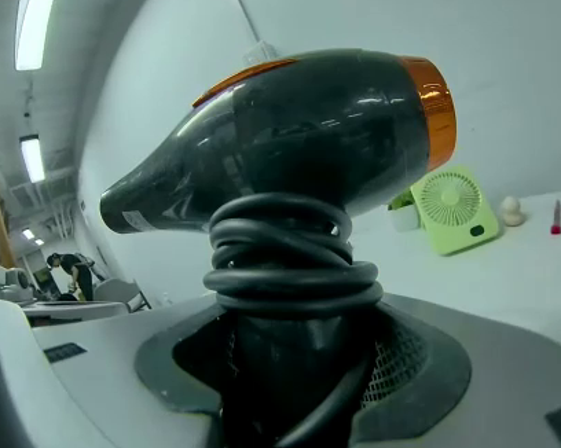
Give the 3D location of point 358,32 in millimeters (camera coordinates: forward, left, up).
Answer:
(347, -179, 455)

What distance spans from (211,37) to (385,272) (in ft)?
2.88

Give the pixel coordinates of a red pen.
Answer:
[557, 219]

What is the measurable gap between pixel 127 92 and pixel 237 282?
1435mm

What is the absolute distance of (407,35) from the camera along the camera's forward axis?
0.979ft

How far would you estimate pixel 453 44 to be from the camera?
0.849 ft

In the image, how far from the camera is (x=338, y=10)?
0.34 m

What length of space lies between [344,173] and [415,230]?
462 mm

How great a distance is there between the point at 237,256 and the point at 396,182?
0.258 feet

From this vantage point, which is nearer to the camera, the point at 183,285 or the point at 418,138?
the point at 418,138

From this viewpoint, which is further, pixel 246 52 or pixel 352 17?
pixel 246 52

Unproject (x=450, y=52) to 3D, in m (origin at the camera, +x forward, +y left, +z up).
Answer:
(0.272, -0.371, 0.366)

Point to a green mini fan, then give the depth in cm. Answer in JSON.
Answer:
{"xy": [455, 210], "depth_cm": 30.8}

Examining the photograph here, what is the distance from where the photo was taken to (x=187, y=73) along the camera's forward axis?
64.9cm

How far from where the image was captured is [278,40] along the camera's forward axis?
0.45 m

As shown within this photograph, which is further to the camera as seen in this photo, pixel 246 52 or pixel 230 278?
pixel 246 52

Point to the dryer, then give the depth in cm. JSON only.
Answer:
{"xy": [289, 144], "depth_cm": 7.4}

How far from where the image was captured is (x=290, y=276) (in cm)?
7.7

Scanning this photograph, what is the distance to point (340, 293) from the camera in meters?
0.08

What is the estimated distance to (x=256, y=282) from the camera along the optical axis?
0.08 m
